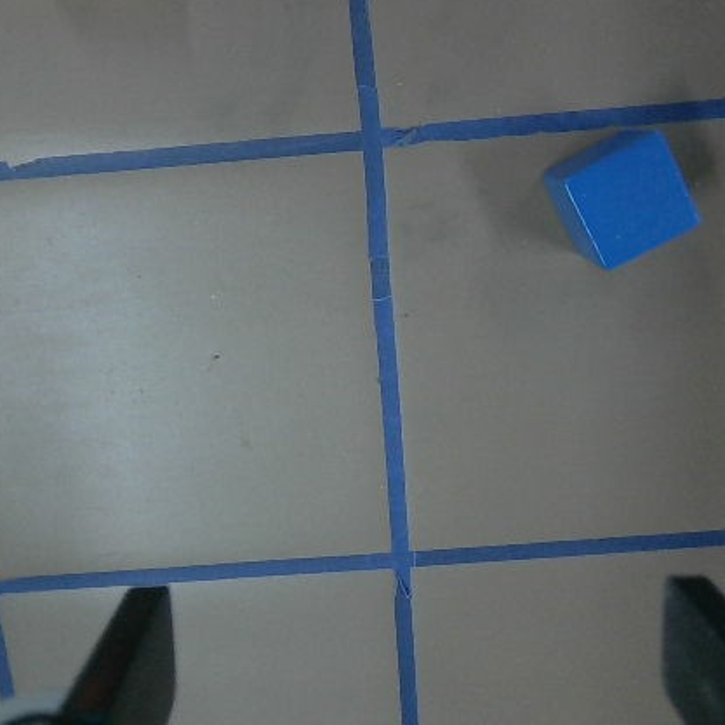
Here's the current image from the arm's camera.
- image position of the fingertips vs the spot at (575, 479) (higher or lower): lower
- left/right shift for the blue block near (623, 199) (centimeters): 11.1 to the right
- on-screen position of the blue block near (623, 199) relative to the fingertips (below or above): above
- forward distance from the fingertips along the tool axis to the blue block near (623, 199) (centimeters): 22.0
